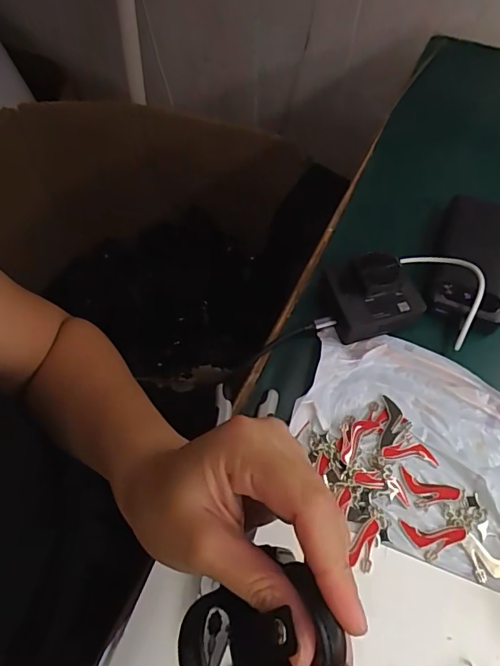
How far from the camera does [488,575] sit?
0.33m

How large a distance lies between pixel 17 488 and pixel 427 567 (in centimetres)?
31.3

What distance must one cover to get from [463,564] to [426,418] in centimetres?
11.1

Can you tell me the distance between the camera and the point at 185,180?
1.02m

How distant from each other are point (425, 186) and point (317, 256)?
1.422 feet

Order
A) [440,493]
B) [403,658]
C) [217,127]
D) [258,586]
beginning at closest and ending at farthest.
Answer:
[258,586]
[403,658]
[440,493]
[217,127]

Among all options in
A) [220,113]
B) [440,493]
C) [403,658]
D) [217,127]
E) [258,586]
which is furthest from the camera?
[220,113]

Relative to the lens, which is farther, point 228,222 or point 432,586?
point 228,222

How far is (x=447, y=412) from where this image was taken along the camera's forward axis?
389 mm

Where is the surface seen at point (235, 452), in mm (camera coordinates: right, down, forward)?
(-6, 48, 181)

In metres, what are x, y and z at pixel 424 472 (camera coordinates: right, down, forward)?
(0.140, 0.113, 0.367)

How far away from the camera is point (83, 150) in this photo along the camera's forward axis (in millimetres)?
1014

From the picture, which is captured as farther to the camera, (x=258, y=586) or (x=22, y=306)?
(x=22, y=306)

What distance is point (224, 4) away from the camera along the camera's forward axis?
90.4cm

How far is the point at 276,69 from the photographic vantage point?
3.302 feet

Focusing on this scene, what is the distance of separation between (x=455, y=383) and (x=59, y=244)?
1072 millimetres

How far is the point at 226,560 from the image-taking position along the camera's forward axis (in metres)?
0.18

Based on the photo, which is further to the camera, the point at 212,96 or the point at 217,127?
the point at 212,96

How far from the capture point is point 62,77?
4.051 ft

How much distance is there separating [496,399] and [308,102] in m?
0.83

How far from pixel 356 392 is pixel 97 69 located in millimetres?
1126

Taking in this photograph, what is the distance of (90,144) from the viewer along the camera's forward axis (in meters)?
1.00

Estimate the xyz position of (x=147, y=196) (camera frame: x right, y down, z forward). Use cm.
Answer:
(-24.1, -32.0, 107.2)
